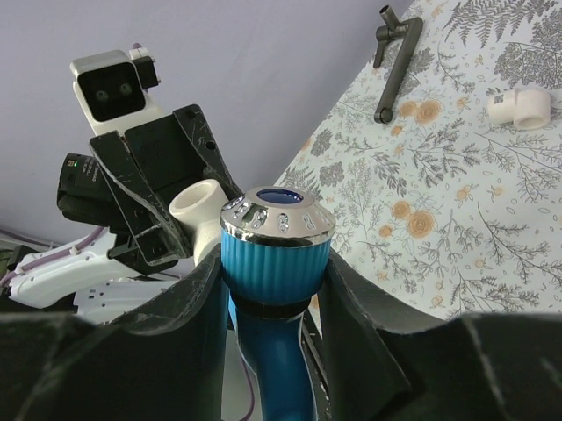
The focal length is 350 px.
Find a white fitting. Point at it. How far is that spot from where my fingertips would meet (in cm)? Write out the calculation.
Where the fingertips would meet: pixel (274, 252), depth ≈ 14.9 cm
White fitting: pixel (525, 107), depth ≈ 38.4 cm
Forward = object depth − fingertip depth = 38.4 − 14.9 = 23.5 cm
Right of the fingertips ≈ 27.9 cm
Down from the fingertips ≈ -13.5 cm
Straight-line distance = √(forward² + right² + down²) = √(23.5² + 27.9² + (-13.5)²) = 38.9 cm
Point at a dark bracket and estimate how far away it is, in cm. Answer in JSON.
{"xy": [408, 30], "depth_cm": 58.4}
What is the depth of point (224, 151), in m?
0.776
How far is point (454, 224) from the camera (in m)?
0.437
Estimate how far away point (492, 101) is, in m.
0.410
